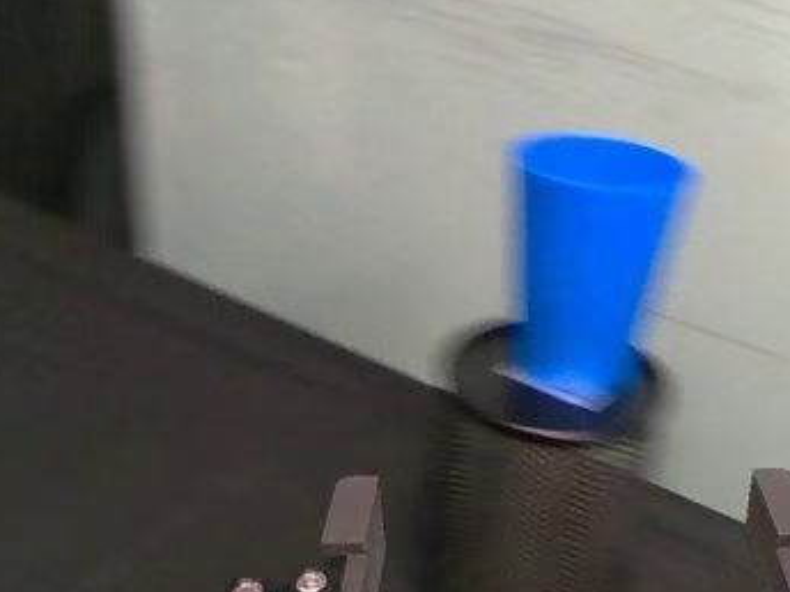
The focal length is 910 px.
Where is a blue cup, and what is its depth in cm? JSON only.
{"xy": [600, 198], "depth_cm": 29.2}
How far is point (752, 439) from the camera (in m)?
0.69
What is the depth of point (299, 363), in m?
0.50
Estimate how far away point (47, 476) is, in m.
0.40
